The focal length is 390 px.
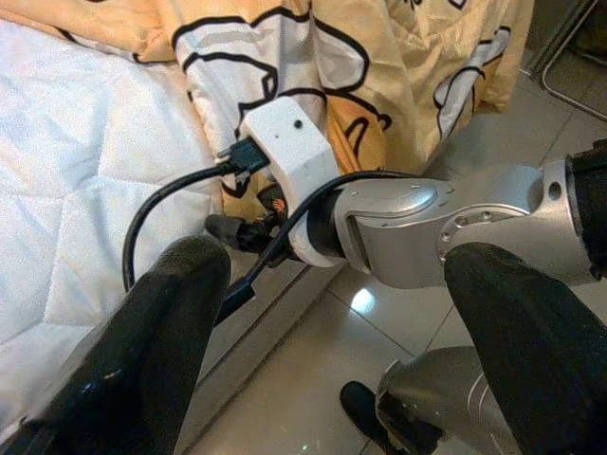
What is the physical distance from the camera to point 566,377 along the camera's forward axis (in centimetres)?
6.1

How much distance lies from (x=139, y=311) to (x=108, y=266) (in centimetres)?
23.2

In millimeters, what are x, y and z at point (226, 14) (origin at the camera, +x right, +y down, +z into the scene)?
(-66, -175, 313)

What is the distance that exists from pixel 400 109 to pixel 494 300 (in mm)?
332

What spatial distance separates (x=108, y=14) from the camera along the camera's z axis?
0.334 meters

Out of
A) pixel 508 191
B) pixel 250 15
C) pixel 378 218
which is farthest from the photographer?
pixel 250 15

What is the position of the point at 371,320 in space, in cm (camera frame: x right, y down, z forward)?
(14.1, 20.1, 85.6)

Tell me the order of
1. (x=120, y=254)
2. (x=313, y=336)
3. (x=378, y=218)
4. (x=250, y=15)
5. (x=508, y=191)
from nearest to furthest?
(x=508, y=191)
(x=378, y=218)
(x=120, y=254)
(x=250, y=15)
(x=313, y=336)

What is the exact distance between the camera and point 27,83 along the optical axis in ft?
1.000

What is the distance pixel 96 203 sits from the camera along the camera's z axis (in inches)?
10.89

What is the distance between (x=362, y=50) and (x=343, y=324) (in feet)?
2.071

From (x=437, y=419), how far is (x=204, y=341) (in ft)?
1.253

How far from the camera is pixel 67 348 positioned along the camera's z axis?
0.837 ft

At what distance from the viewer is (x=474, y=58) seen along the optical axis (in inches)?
22.32

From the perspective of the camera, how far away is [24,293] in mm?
246

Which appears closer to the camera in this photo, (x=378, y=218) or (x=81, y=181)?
(x=378, y=218)

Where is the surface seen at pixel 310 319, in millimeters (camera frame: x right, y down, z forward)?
(8, 197, 847)

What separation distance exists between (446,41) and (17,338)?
21.24 inches

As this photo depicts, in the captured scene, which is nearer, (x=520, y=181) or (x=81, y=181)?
(x=520, y=181)

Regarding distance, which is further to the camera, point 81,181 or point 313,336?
point 313,336

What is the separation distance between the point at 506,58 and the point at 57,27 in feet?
2.358

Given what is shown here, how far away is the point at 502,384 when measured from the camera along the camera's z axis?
8.1 cm

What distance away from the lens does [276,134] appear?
23.4cm
